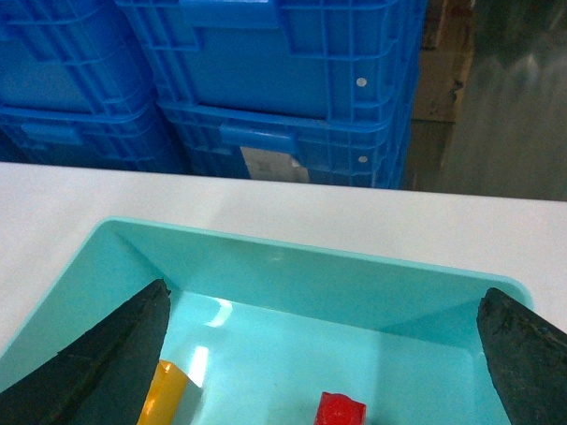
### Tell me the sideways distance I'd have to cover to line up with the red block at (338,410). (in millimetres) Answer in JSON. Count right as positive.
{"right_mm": 20}

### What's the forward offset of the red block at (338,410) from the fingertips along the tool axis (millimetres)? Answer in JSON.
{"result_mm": 62}

